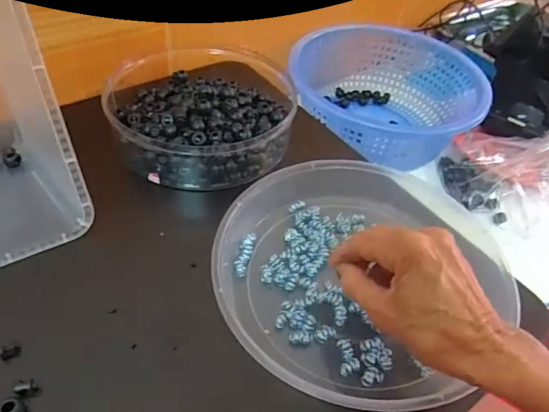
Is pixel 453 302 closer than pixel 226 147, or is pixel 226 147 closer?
pixel 453 302

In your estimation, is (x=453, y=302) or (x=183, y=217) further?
(x=183, y=217)

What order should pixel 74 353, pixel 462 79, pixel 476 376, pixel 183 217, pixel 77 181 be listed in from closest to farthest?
pixel 476 376, pixel 77 181, pixel 74 353, pixel 183 217, pixel 462 79

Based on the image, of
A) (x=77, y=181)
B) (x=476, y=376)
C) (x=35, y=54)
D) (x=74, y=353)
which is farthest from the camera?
(x=74, y=353)

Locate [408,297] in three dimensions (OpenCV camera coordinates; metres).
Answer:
(0.083, 0.057, 0.284)

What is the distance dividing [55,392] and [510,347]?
364 mm

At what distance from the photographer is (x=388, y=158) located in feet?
2.026

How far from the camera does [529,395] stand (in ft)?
0.801

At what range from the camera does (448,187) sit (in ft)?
2.086

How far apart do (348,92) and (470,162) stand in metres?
0.236

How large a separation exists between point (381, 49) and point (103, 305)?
585 mm

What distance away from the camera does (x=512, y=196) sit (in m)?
0.588

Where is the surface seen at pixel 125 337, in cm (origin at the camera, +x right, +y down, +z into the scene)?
(-15.2, 13.4, 46.9)

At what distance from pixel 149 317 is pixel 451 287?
12.91 inches

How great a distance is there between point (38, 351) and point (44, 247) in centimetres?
9.4

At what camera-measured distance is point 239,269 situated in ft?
1.253

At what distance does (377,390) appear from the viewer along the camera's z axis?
32.3cm

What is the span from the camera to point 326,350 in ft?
1.138

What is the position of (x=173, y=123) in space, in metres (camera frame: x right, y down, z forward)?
(-0.101, -0.083, 0.459)

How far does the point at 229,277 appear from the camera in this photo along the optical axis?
378 mm

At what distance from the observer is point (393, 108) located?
77.8 centimetres

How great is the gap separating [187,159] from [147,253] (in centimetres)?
12.7

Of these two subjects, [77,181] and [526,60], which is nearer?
[77,181]
